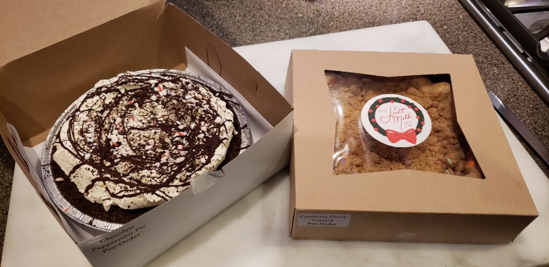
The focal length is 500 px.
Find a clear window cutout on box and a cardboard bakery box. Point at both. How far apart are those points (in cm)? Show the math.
Clear window cutout on box: at (397, 125), depth: about 52.3 cm
Cardboard bakery box: at (400, 151), depth: about 51.3 cm
Offset across the image: about 2.7 cm
Depth offset = 52.3 - 51.3 = 1.0 cm
Straight-line distance = sqrt(offset across the image^2 + depth offset^2) = sqrt(2.7^2 + 1.0^2) = 2.9 cm
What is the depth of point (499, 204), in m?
0.473
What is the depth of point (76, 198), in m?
0.517
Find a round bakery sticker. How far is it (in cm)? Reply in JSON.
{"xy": [395, 120], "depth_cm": 52.7}
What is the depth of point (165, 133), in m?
0.558
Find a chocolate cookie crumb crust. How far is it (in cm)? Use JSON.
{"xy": [139, 102], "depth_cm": 58.8}
